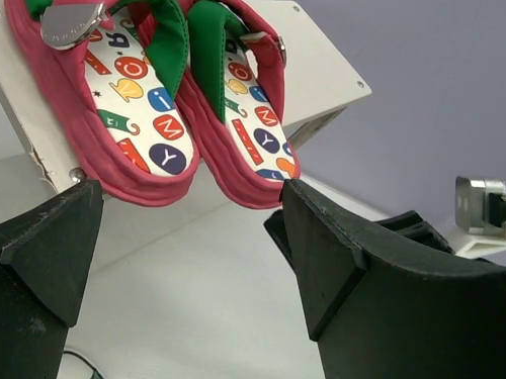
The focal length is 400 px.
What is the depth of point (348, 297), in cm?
8.5
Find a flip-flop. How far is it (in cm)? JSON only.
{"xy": [108, 87], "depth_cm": 27.5}
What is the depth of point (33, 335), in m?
0.091
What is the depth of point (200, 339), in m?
0.603
